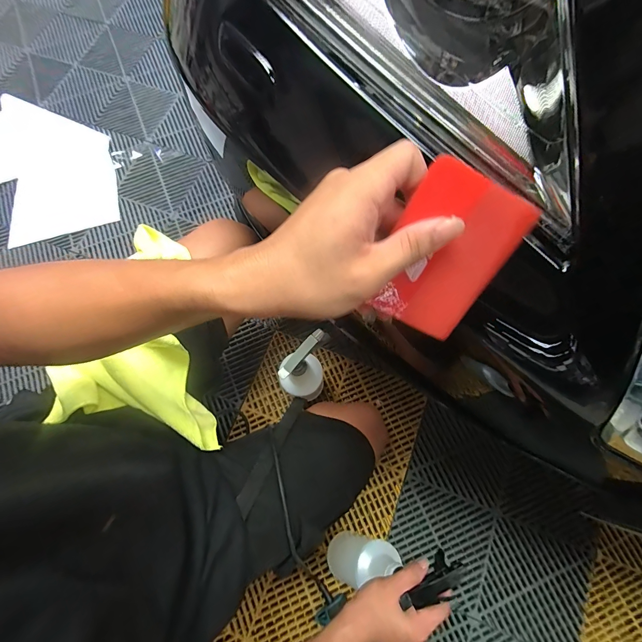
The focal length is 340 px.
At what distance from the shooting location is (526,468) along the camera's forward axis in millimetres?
727

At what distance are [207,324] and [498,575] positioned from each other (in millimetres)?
749

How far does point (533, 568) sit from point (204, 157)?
1.29 m

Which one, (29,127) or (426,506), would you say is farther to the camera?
(29,127)

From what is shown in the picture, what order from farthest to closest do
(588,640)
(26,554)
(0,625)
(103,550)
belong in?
1. (588,640)
2. (103,550)
3. (26,554)
4. (0,625)

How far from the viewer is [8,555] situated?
20.4 centimetres

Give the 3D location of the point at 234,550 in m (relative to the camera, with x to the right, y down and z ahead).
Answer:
(-0.107, 0.286, 0.424)

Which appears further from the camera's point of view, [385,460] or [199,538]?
[385,460]

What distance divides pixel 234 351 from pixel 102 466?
52.1 centimetres

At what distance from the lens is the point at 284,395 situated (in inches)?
31.72

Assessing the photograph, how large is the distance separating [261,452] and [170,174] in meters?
0.87

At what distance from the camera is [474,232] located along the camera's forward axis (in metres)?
0.21

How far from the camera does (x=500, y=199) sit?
206 mm

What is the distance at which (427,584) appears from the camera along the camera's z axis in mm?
445

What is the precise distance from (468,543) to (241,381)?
1.952ft

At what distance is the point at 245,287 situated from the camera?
0.21 meters

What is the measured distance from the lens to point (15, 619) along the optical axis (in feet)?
0.62

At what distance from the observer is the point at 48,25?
118.4cm

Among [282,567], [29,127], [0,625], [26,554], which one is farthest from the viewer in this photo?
[29,127]

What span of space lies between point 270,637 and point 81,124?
139.4cm

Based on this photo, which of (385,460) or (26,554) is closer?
(26,554)

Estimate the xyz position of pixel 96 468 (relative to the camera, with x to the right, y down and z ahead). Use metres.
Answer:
(-0.204, 0.134, 0.310)

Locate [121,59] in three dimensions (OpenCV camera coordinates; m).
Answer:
(-0.652, -0.853, 1.112)
